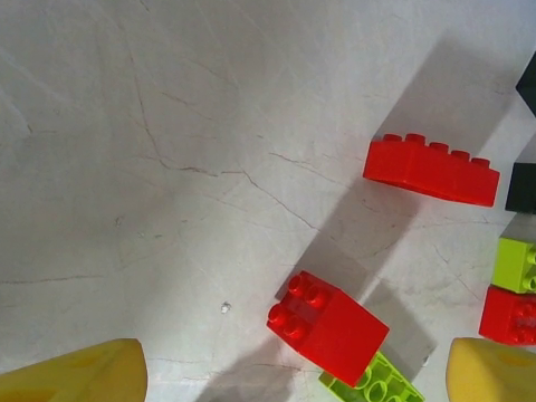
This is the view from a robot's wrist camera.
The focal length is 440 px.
Suppose the camera faces due south. Is the long red brick near (431, 170) on the west or east side of the chunky red brick near (325, 325)?
Answer: West.
Counting the long red brick near (431, 170) and the chunky red brick near (325, 325), how many lie further left in the image than the chunky red brick near (325, 325): one or none?
Answer: None.
